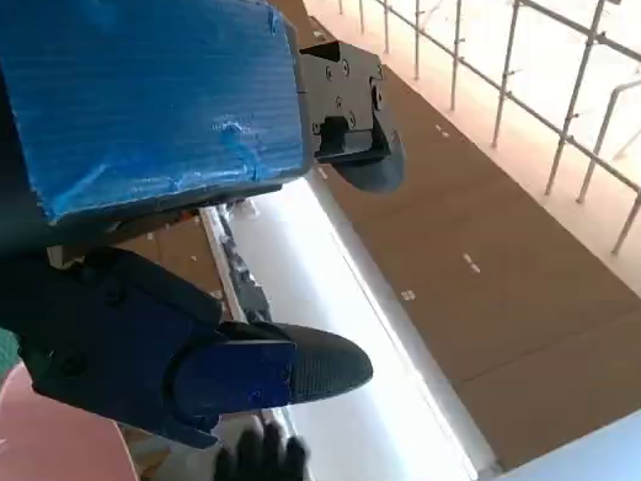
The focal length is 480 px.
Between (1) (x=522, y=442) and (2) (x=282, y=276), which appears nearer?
(1) (x=522, y=442)

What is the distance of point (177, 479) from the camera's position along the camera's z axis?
150.9 cm

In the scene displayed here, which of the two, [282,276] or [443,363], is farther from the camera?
[282,276]

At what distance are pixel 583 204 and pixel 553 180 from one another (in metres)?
0.231

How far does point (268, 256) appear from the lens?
2.913 meters

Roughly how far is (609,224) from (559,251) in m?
0.693

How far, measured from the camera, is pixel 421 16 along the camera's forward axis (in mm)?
3706

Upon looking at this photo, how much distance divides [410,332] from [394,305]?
0.158m

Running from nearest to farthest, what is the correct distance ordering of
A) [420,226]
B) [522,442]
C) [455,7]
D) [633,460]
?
[633,460]
[522,442]
[420,226]
[455,7]

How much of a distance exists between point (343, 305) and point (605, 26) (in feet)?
6.350

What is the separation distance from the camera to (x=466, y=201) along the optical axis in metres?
2.421

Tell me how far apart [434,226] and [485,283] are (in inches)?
15.99

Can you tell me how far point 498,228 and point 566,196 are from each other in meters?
0.800

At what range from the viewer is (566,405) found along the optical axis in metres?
1.645

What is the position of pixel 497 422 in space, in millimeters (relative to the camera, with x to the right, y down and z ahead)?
(620, 639, 1665)

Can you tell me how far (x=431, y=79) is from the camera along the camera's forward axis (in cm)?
368.0

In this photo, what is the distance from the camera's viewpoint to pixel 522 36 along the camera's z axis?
292.4 cm

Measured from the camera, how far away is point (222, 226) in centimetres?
301.6

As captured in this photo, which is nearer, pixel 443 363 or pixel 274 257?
pixel 443 363

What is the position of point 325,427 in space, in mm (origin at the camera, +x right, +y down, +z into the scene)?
(22, 825, 2088)

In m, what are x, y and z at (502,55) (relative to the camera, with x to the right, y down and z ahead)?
(1.147, -1.160, 3.105)

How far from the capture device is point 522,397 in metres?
1.699

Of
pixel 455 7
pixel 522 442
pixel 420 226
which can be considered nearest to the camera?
pixel 522 442
